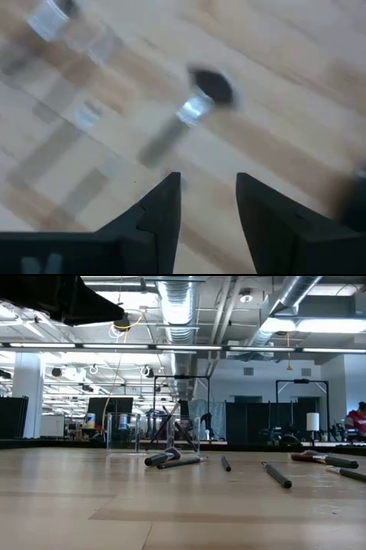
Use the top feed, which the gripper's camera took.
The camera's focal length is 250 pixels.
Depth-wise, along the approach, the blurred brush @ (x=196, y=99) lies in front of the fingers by twenty-two centimetres.
